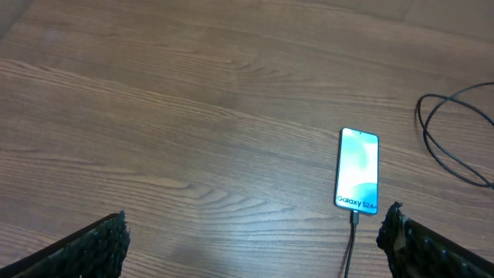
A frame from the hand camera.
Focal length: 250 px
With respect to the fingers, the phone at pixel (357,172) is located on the right.
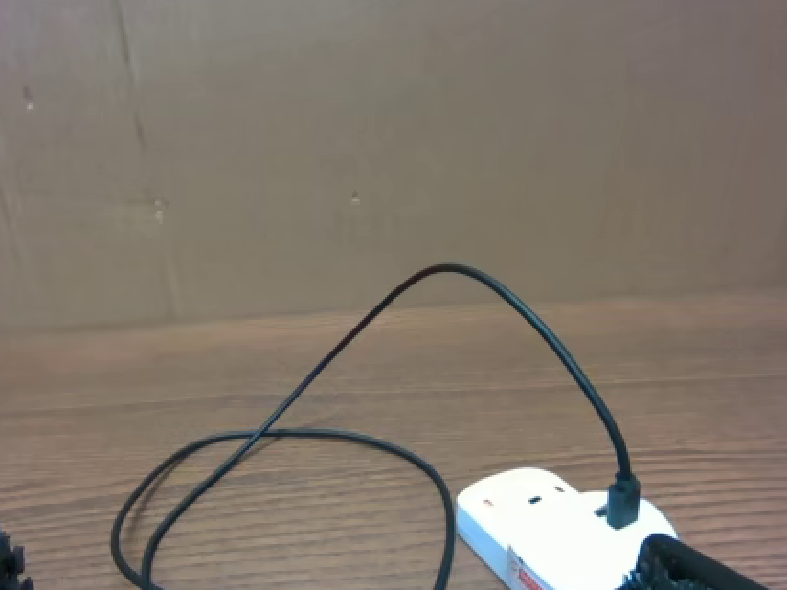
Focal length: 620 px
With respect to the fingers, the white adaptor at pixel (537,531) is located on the right.
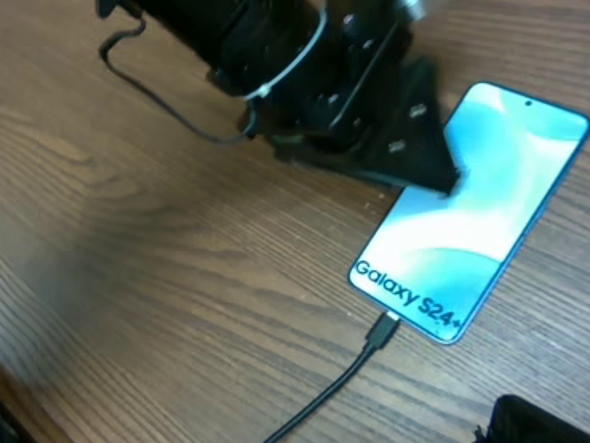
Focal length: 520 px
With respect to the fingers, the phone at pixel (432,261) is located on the right.
